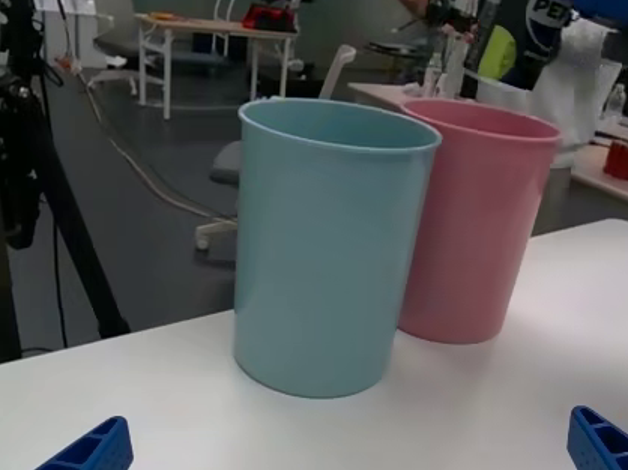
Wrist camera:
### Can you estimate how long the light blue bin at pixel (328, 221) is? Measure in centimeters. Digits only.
24.6

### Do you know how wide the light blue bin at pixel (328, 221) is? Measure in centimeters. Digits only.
13.0

